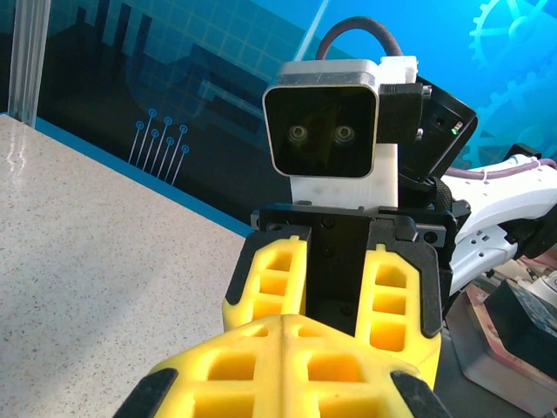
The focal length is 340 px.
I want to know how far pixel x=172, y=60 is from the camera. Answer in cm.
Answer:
66.4 cm
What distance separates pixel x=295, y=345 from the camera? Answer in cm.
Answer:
7.2 cm
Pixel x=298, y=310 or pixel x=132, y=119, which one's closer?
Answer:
pixel x=298, y=310
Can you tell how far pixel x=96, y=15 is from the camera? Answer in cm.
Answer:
65.0 cm
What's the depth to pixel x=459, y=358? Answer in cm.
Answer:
69.6 cm
